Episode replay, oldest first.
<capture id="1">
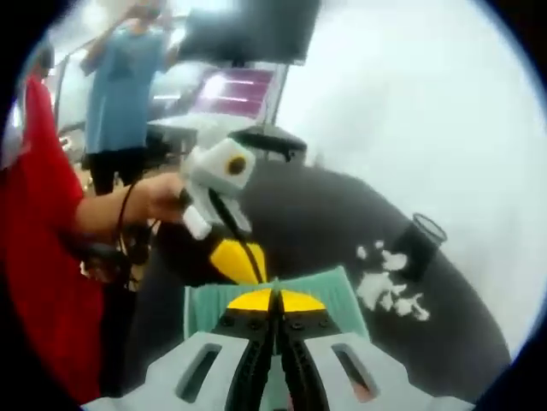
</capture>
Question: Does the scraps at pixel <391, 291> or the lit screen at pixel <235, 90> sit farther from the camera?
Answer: It would be the lit screen.

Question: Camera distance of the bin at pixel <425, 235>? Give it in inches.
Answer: The camera is 9.6 inches from the bin at pixel <425, 235>.

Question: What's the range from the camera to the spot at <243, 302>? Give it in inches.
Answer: Roughly 3.3 inches from the viewpoint.

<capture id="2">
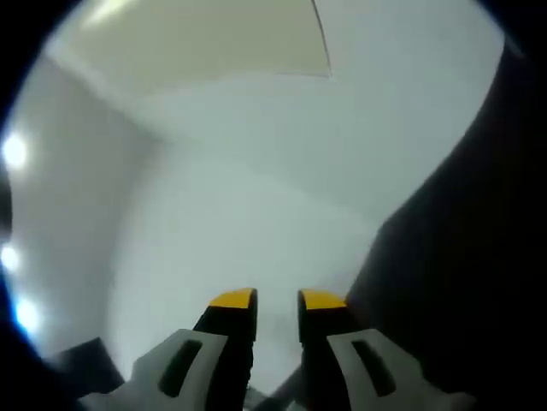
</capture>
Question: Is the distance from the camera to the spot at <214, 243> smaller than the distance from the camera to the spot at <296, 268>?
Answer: No.

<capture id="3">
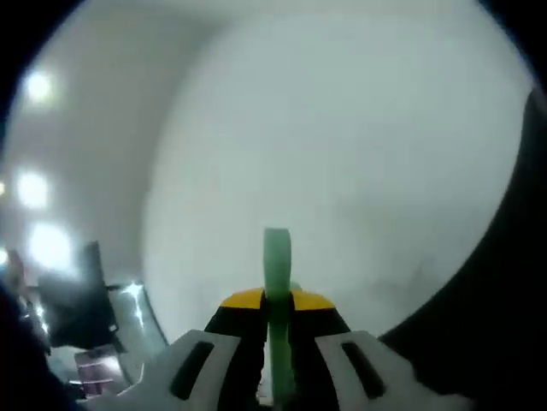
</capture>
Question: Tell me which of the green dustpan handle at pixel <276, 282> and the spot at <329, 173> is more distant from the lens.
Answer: The more distant is the spot at <329, 173>.

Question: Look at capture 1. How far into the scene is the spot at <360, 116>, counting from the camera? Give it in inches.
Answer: Close to 30.5 inches.

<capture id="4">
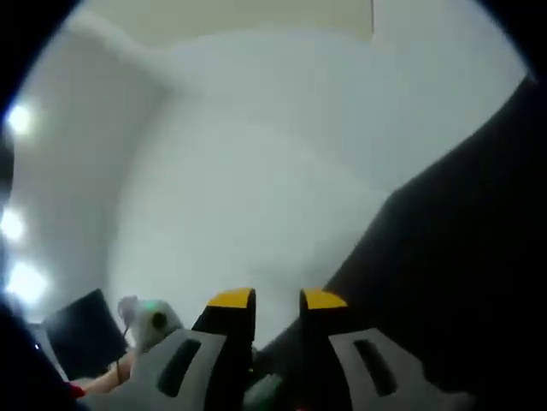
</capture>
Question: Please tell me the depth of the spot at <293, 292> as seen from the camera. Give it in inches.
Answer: Its depth is about 25.1 inches.

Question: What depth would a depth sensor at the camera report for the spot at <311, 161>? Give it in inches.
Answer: The spot at <311, 161> sits about 25.8 inches away.

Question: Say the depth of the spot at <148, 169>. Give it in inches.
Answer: The camera is 40.7 inches from the spot at <148, 169>.

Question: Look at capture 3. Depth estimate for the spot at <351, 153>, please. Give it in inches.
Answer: I'd say 12.3 inches.

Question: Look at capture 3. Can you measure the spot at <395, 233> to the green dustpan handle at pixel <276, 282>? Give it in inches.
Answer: Roughly 10.5 inches in a straight line.

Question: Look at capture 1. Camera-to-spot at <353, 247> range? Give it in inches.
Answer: Approximately 12.0 inches.

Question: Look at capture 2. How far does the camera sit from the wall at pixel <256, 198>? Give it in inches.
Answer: Roughly 29.2 inches from the viewpoint.

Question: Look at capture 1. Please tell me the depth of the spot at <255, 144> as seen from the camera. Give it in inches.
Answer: Close to 50.9 inches.

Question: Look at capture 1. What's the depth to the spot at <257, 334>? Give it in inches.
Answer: Maybe 2.4 inches.

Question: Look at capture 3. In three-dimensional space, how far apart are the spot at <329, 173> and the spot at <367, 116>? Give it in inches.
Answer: Roughly 5.6 inches.

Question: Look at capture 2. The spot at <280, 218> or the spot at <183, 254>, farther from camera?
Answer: The spot at <183, 254> is further.

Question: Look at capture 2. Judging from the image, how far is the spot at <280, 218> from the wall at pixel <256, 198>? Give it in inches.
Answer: About 5.4 inches.

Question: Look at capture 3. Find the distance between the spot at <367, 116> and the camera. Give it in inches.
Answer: Roughly 11.3 inches.

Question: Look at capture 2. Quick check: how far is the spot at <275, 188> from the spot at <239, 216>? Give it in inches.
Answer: My estimate is 7.5 inches.

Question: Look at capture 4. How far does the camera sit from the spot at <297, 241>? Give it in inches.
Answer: Looks like 25.6 inches.

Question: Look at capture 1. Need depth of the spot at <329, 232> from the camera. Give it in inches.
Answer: The depth is 13.2 inches.

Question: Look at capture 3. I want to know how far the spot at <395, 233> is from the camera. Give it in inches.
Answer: It's 10.4 inches away.

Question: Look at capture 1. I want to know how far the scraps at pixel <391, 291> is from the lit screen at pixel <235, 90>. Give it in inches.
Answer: About 32.0 inches, straight-line.

